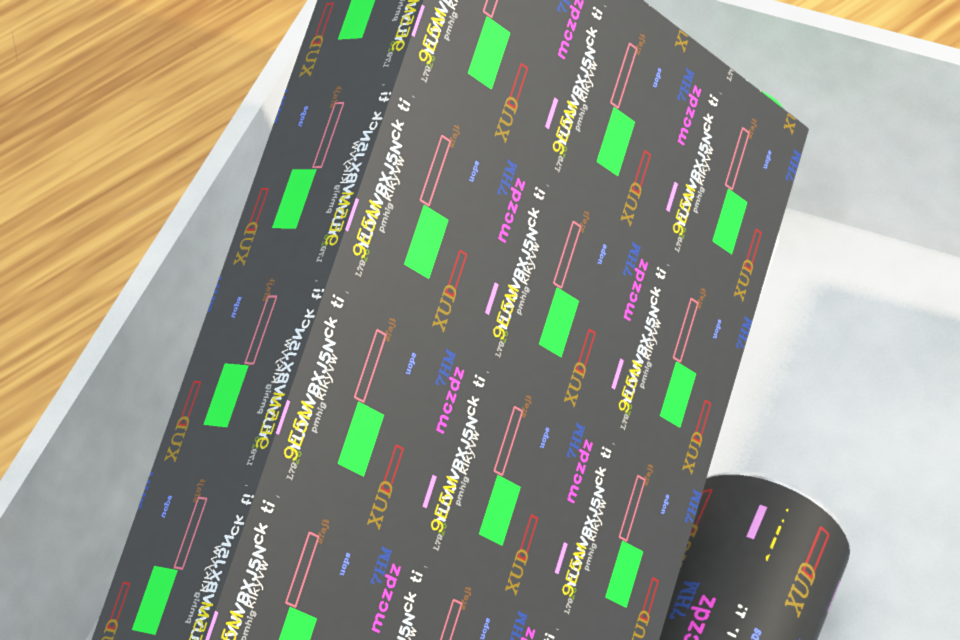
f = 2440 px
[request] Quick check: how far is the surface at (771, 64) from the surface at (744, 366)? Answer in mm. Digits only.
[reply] 127
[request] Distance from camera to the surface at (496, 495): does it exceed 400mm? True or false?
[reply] True
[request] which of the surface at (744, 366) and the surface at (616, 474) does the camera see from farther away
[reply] surface at (744, 366)
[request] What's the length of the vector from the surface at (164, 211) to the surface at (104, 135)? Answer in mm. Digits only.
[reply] 57
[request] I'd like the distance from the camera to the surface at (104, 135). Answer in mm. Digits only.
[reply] 1131
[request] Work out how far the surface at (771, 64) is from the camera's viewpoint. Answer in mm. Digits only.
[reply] 1011
